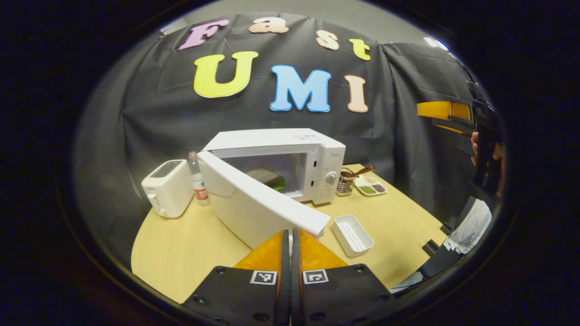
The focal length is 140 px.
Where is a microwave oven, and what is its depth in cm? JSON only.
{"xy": [290, 163], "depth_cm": 64.3}
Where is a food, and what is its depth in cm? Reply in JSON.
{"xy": [270, 179], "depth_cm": 56.3}
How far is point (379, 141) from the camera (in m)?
0.92
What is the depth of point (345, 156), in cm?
92.7
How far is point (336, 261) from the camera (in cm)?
7.8
